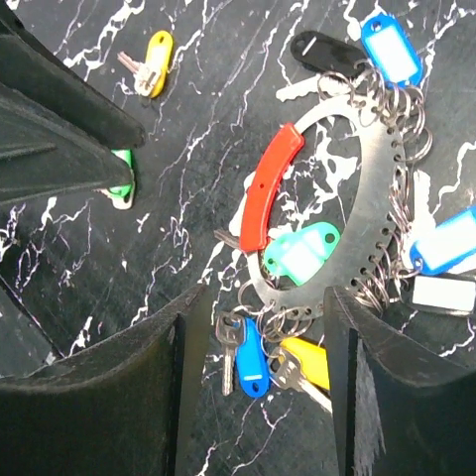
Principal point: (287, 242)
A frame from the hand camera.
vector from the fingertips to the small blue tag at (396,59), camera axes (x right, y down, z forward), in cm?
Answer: (6.8, -11.9, 8.9)
